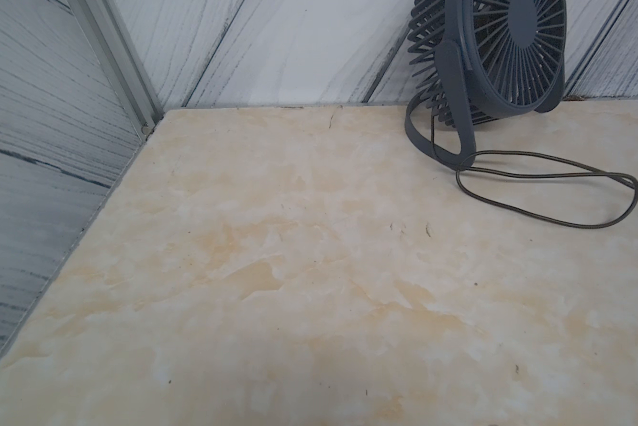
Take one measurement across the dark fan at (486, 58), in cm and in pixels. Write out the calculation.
Physical span ≈ 12.5 cm
Edges: (416, 56), (563, 61)
Apparent span = √((563 - 416)² + (61 - 56)²) = 147 px
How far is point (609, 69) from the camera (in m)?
0.343
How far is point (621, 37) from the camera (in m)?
0.325
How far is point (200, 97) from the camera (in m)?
0.386
